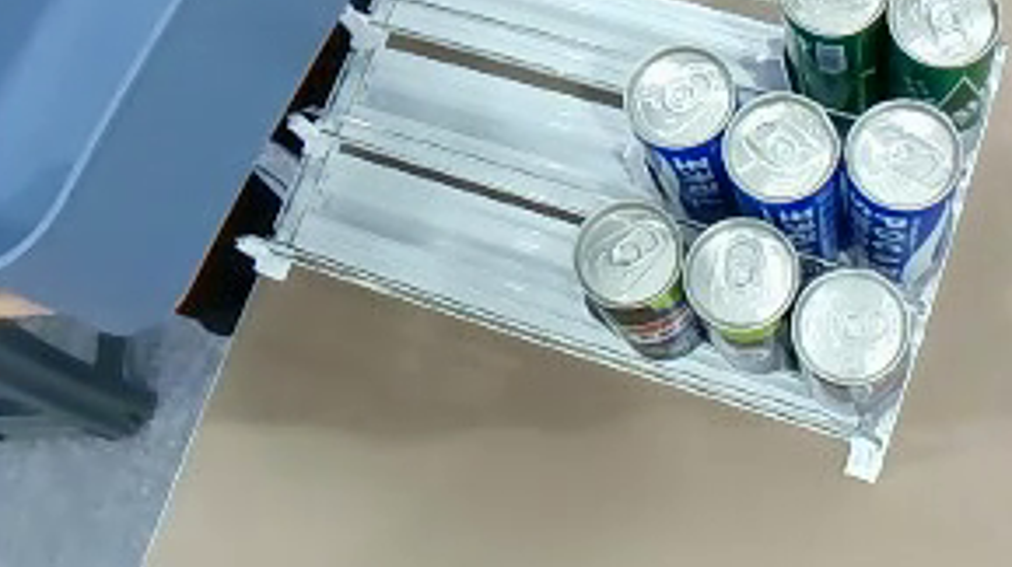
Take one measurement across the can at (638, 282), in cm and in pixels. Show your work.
True size ≈ 4.4 cm
Endpoints: (585, 294), (681, 273)
Size in the image = √((681 - 585)² + (294 - 273)²) = 98 px
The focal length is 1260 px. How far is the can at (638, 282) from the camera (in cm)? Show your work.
Distance = focal length · true size / size in the image = 1260 · 4.4 / 98 = 56.6 cm
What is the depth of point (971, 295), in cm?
66.2
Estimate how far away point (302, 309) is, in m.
0.719
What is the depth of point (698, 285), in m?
0.556
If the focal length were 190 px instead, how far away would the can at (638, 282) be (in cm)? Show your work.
Distance = focal length · true size / size in the image = 190 · 4.4 / 98 = 8.5 cm
